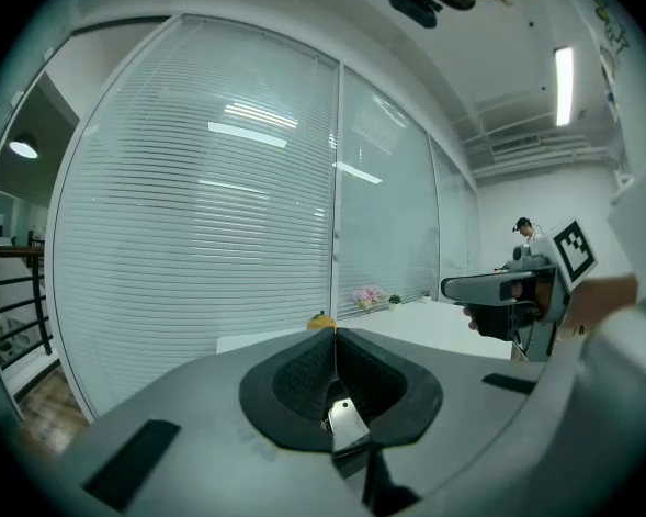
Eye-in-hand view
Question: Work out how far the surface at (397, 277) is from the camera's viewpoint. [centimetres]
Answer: 89.7 cm

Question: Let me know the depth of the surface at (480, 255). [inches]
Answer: 87.7 in

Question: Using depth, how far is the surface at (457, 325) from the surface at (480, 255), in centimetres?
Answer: 279.3 cm

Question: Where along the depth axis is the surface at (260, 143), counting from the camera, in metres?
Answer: 0.518 m

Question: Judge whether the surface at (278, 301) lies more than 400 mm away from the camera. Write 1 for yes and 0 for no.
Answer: 1

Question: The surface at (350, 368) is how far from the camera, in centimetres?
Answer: 9.1 cm

